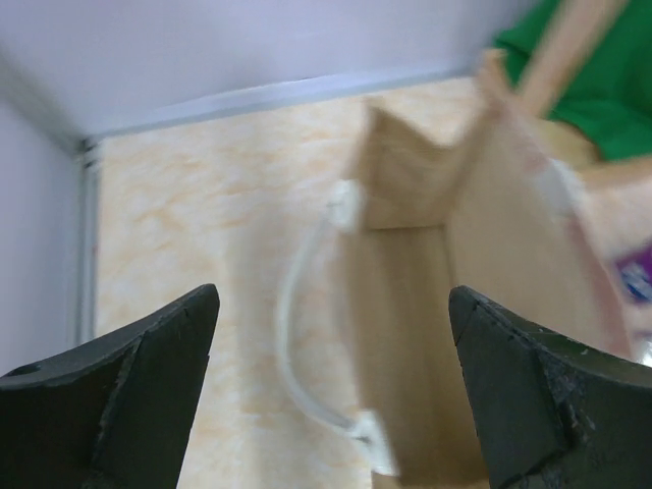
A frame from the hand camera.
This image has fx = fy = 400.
**gripper has to go right for the purple aluminium beverage can at pixel (x=635, y=267)? Write 1 for yes and 0 for no.**
1

**how much further does the gripper need to advance to be level with the purple aluminium beverage can at pixel (x=635, y=267)**
approx. 18 cm

